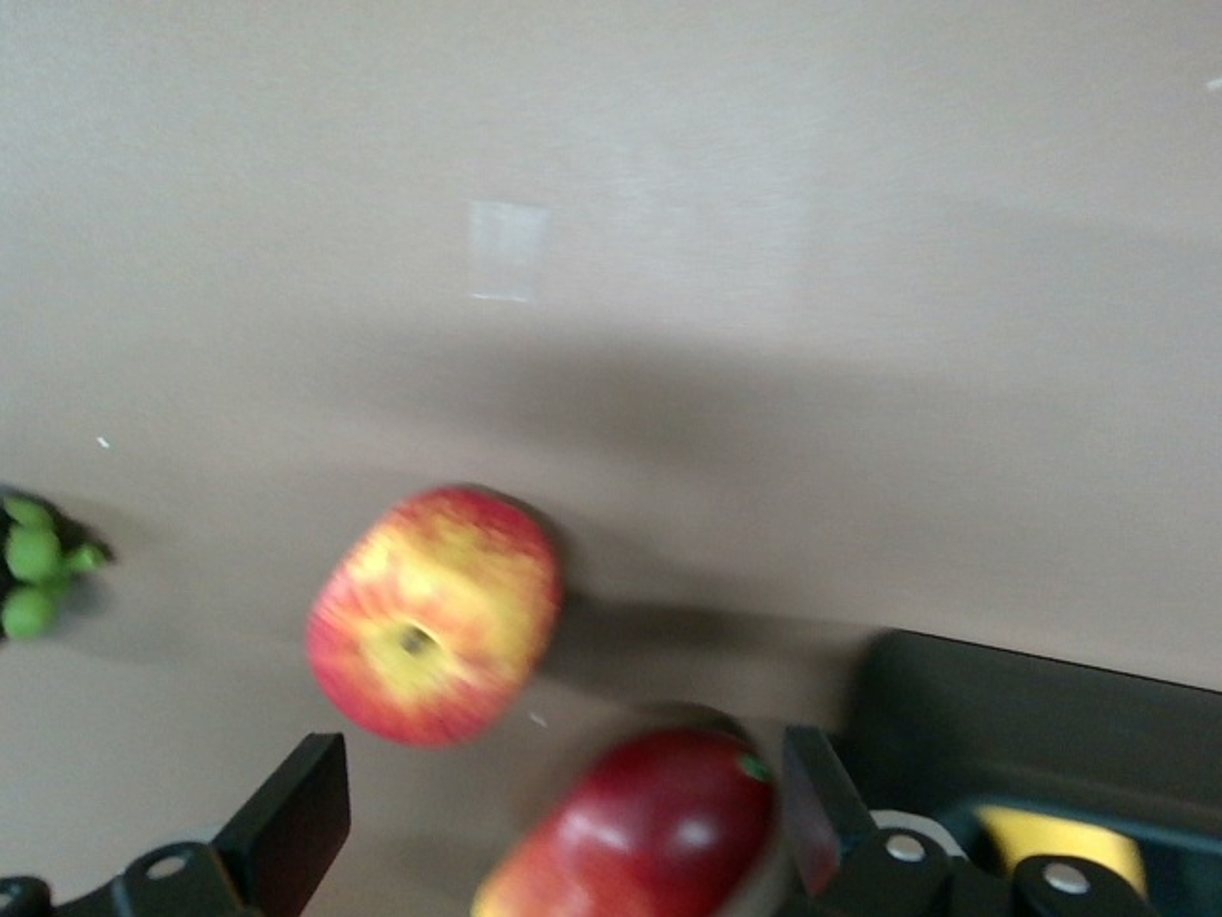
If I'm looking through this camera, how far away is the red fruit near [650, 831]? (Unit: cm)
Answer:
22.7
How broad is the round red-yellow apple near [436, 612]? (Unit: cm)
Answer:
6.2
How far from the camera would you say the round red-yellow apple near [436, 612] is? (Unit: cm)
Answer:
19.9
